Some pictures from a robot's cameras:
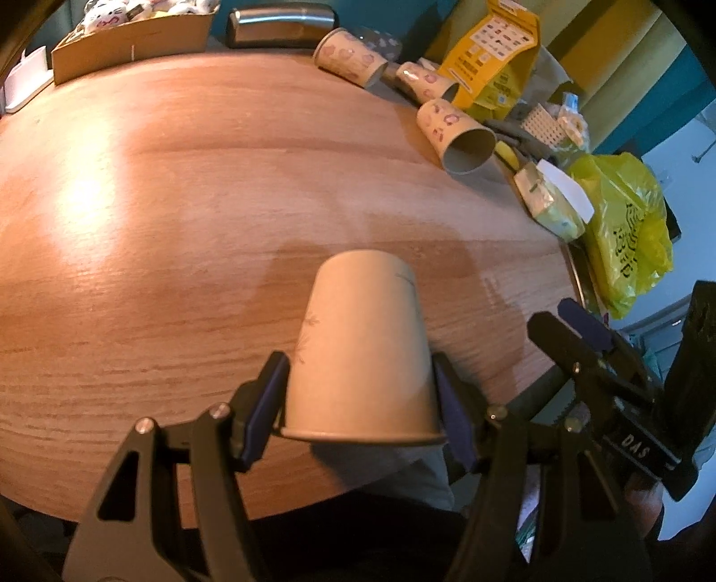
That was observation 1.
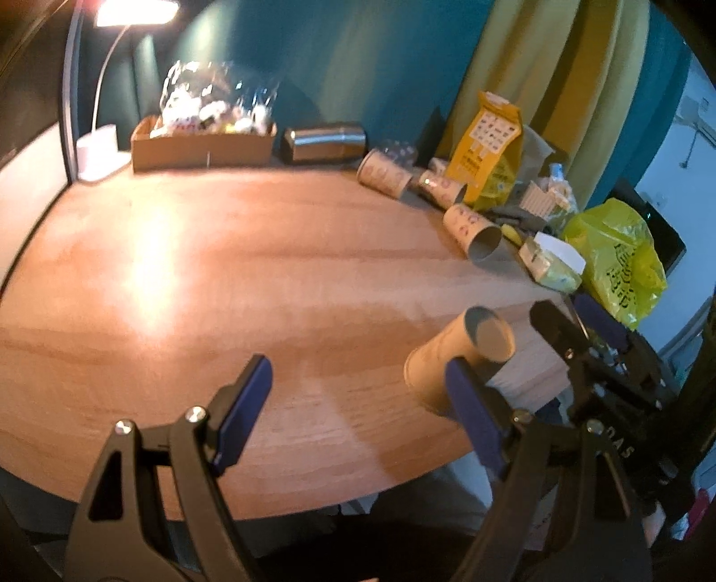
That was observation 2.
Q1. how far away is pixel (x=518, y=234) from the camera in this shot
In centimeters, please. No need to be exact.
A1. 49 cm.

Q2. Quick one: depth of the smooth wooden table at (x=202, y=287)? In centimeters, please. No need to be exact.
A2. 24 cm.

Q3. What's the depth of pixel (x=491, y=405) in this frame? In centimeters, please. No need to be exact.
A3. 8 cm.

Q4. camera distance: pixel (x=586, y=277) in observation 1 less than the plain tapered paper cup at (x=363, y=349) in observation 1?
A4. No.

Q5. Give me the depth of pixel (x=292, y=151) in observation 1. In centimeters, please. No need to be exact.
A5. 20 cm.

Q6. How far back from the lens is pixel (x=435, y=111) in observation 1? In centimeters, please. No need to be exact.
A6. 27 cm.

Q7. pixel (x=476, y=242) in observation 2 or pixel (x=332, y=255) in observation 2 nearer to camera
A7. Pixel (x=332, y=255) in observation 2.

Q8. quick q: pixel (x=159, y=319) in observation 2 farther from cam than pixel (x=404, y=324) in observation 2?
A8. No.

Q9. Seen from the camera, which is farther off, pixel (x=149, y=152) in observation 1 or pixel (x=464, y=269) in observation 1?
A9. Pixel (x=464, y=269) in observation 1.

